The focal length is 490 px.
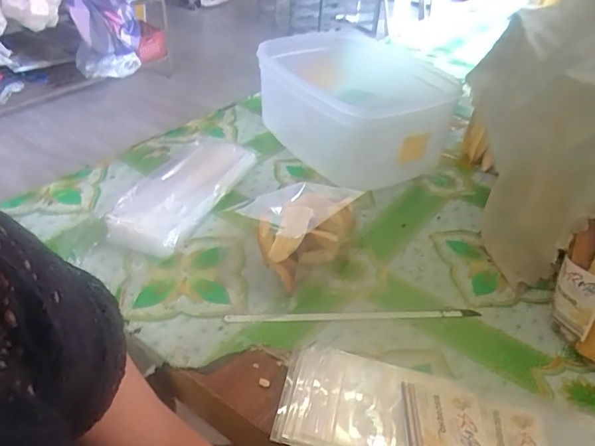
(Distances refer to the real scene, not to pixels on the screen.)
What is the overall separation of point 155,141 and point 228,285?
376mm

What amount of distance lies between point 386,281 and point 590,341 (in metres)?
0.230

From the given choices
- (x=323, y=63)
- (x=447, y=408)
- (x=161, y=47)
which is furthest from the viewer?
(x=161, y=47)

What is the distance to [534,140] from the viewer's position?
0.592 metres

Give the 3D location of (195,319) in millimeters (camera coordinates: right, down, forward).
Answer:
(-112, 106, 540)

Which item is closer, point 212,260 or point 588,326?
point 588,326

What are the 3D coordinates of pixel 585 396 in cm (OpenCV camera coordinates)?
(29.5, 17.8, 50.3)

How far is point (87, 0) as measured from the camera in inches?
83.18

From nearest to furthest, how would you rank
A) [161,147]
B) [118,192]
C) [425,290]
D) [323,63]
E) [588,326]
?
[588,326], [425,290], [118,192], [161,147], [323,63]

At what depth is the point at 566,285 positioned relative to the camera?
0.546m

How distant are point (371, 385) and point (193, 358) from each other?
17.8cm

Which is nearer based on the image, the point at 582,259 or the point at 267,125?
the point at 582,259

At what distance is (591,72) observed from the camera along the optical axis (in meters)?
0.597

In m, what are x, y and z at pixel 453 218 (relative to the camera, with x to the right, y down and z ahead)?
(0.237, -0.008, 0.746)

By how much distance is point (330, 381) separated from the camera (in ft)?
1.527

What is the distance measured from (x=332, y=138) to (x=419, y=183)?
0.179 metres

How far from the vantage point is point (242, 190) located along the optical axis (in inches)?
30.63

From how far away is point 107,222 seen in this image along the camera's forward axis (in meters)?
0.620

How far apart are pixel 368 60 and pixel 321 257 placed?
47.4 cm

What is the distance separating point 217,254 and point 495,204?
1.340ft

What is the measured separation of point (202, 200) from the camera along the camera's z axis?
2.222 ft

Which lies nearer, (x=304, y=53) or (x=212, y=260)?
(x=212, y=260)

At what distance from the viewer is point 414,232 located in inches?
28.04
